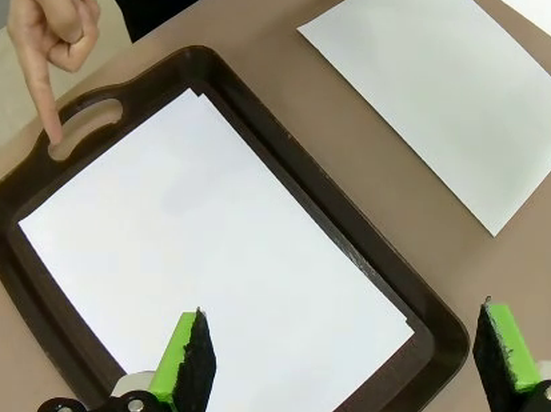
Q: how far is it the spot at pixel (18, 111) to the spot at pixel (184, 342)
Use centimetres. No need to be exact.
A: 154 centimetres
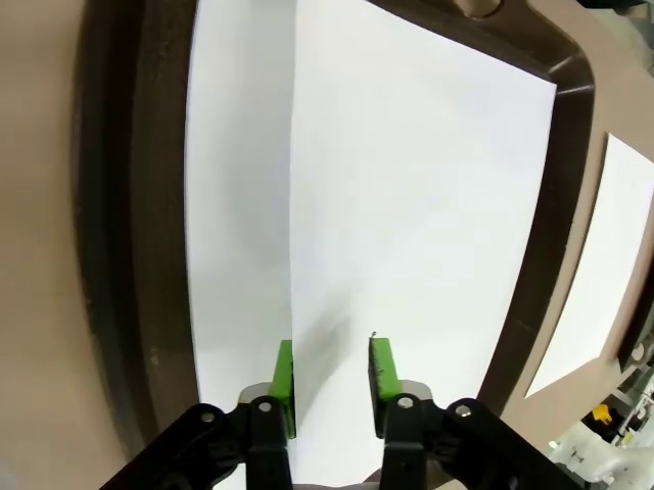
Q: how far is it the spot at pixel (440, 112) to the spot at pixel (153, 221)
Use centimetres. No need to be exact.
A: 15 centimetres
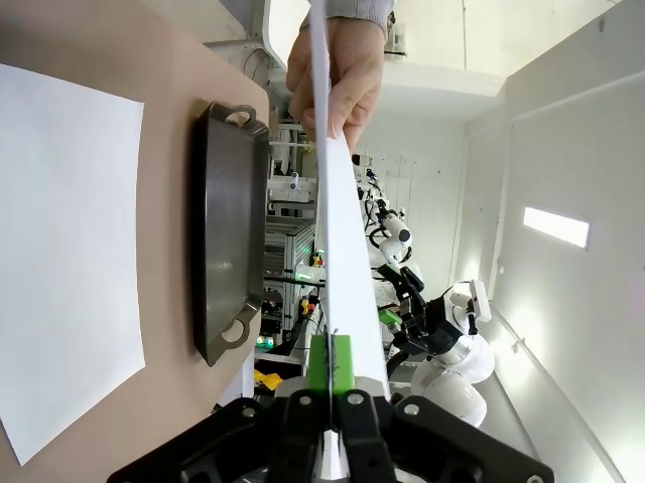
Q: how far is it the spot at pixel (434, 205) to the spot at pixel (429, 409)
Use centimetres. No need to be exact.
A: 503 centimetres
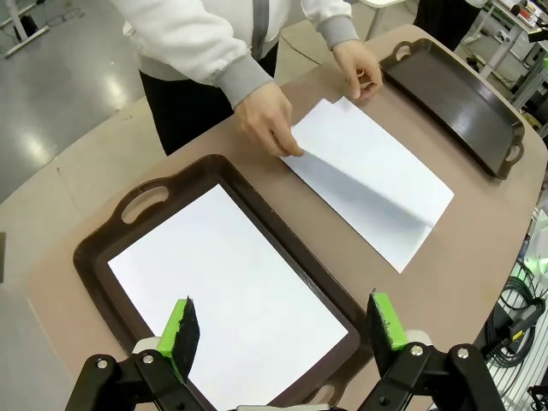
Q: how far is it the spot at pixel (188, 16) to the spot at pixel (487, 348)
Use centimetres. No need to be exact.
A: 87 centimetres
